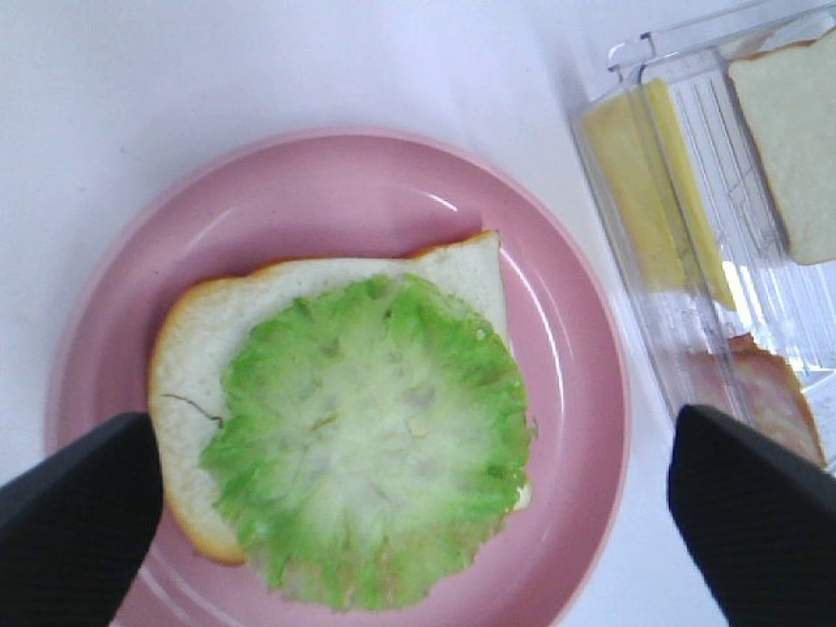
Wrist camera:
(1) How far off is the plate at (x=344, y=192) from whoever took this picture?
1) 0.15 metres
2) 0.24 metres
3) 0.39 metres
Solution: 2) 0.24 metres
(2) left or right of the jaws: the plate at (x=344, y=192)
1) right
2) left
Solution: 2) left
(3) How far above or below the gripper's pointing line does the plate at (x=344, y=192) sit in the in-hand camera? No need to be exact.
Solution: up by 0.02 metres
